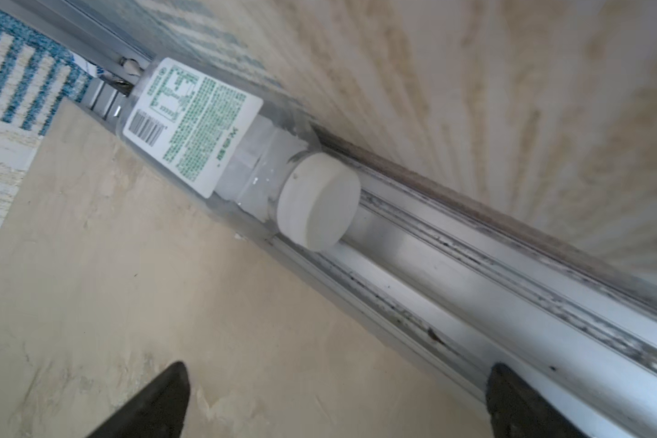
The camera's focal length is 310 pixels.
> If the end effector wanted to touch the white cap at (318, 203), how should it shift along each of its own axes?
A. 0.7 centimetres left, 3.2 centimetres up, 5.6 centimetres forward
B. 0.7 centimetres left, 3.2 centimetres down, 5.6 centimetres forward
A.
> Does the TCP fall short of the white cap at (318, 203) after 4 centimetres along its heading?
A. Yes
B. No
A.
